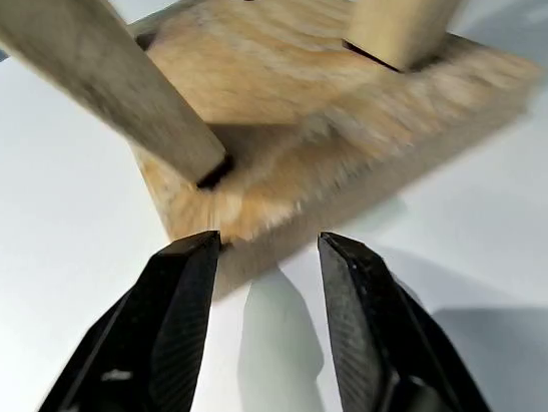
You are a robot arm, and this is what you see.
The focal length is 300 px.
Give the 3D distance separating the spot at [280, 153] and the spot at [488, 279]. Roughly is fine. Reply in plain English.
Measured point to point, the spot at [280, 153] and the spot at [488, 279] are 85 mm apart.
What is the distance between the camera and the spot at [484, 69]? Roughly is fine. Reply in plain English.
In camera coordinates, the spot at [484, 69] has a depth of 127 mm.
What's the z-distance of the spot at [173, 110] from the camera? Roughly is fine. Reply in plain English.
In camera coordinates, the spot at [173, 110] has a depth of 99 mm.
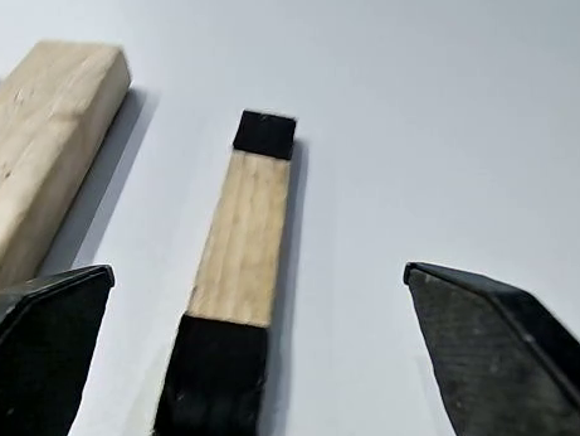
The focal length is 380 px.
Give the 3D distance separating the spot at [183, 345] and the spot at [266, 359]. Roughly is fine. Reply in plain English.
Measured point to point, the spot at [183, 345] and the spot at [266, 359] are 23 mm apart.
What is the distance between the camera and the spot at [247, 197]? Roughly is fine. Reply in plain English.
In camera coordinates, the spot at [247, 197] has a depth of 136 mm.
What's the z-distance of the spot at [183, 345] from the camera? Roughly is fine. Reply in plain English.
In camera coordinates, the spot at [183, 345] has a depth of 97 mm.
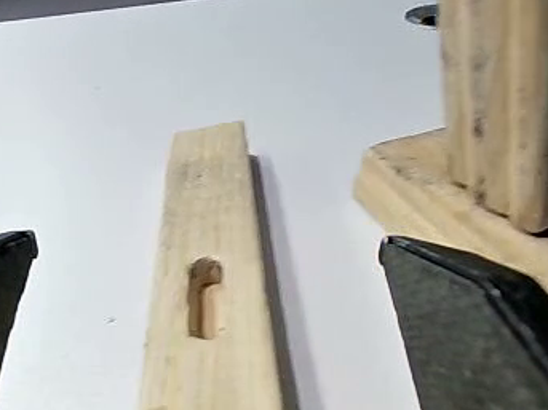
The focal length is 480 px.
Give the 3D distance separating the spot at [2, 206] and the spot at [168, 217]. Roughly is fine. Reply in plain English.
Measured point to point, the spot at [2, 206] and the spot at [168, 217] are 93 mm apart.
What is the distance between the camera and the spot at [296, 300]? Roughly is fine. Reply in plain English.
In camera coordinates, the spot at [296, 300] has a depth of 166 mm.
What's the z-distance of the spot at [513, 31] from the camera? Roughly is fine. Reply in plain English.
In camera coordinates, the spot at [513, 31] has a depth of 124 mm.
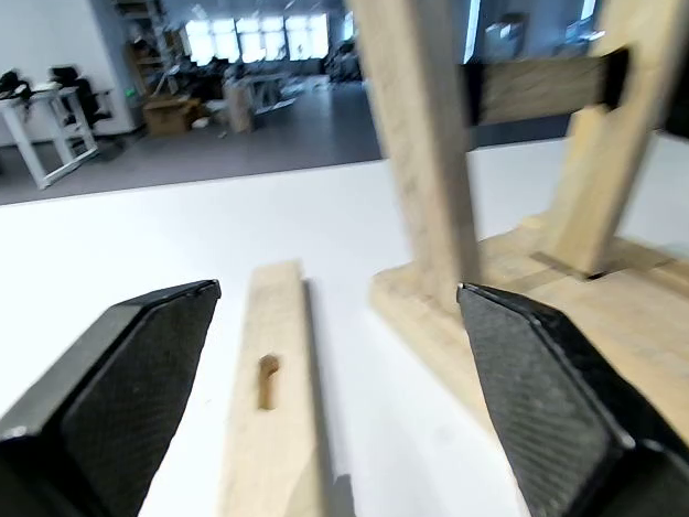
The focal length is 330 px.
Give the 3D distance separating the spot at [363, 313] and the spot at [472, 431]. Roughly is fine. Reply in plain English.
Measured point to point, the spot at [363, 313] and the spot at [472, 431] are 96 mm apart.
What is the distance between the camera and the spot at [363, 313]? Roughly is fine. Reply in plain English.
In camera coordinates, the spot at [363, 313] has a depth of 219 mm.
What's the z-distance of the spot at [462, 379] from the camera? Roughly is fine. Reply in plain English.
In camera coordinates, the spot at [462, 379] has a depth of 150 mm.
